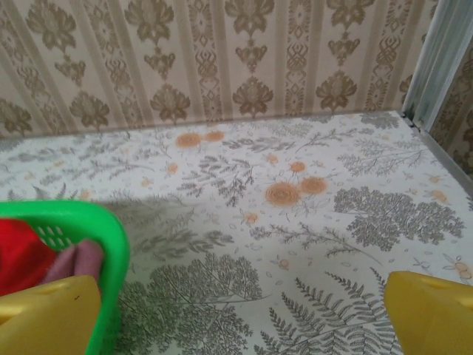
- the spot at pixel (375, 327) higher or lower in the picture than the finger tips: lower
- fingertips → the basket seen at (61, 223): 188mm
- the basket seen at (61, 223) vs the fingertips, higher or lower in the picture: higher
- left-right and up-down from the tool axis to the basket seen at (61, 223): 137mm to the left / 54mm down
